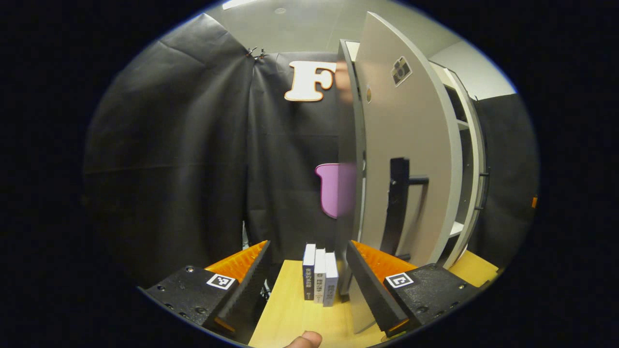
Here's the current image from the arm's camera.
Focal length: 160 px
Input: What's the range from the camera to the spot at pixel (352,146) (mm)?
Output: 370 millimeters.
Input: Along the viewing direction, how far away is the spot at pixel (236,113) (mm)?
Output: 542 millimeters.
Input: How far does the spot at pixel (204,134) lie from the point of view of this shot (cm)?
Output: 39.5 centimeters.
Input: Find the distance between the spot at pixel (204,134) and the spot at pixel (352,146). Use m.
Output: 0.445 meters.
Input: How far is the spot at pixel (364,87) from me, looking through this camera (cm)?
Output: 28.7 centimeters.
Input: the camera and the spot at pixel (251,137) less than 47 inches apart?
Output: Yes.
